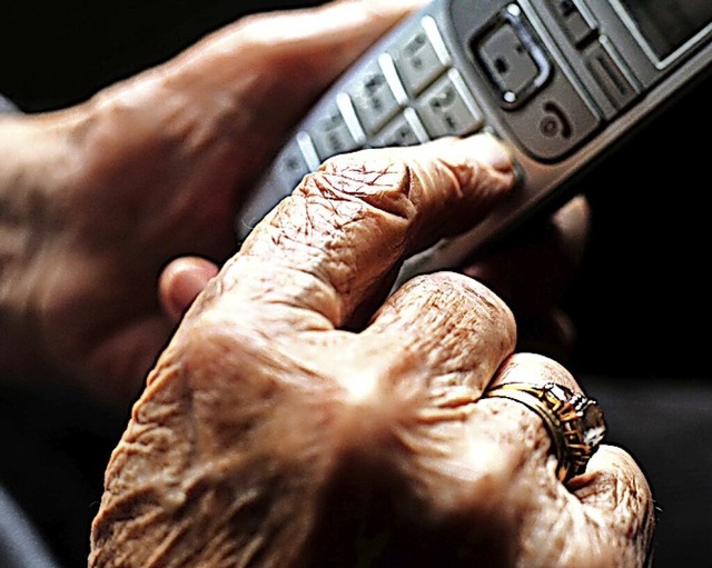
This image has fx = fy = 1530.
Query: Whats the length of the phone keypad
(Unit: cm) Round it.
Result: ~6 cm
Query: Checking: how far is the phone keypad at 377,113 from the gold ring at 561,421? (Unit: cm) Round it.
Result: ~10 cm
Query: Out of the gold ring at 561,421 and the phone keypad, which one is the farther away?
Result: The phone keypad
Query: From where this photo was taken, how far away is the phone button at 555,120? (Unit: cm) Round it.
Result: ~31 cm
